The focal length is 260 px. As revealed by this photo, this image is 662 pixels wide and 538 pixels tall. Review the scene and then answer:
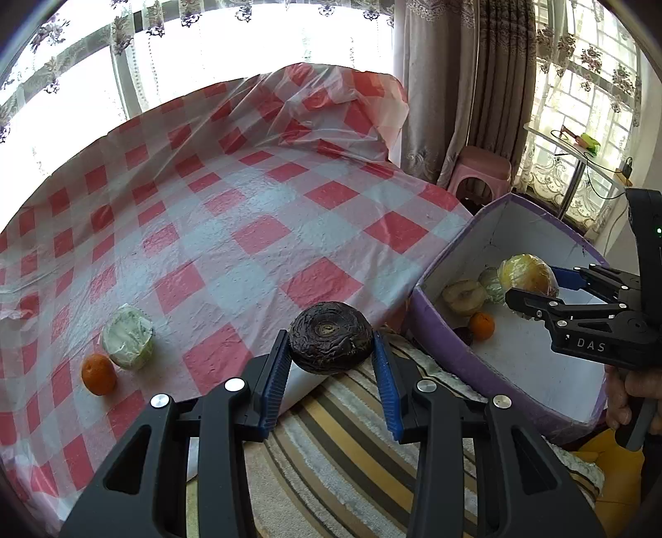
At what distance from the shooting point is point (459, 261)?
32.4 centimetres

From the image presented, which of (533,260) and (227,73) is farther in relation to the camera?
(227,73)

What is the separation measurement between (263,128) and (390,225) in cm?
37.6

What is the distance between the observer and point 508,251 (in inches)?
15.38

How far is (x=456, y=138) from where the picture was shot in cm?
89.7

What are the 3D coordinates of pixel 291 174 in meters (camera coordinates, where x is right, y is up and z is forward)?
(-0.065, 0.161, 0.383)

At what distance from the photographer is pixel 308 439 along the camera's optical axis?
0.468ft

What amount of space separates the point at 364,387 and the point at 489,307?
26.1 centimetres

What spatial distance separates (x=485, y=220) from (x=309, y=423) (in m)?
0.345

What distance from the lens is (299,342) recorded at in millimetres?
107

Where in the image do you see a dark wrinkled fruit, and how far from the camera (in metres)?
[329, 342], 0.106 metres

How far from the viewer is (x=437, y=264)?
0.246 metres

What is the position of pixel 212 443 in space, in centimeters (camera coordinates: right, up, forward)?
(-3.0, -4.3, 4.9)

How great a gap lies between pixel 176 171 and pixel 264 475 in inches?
22.04

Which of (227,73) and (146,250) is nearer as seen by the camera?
(146,250)

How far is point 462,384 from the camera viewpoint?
0.181 meters

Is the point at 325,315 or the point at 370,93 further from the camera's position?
the point at 370,93

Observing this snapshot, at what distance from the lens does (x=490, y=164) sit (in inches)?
36.75
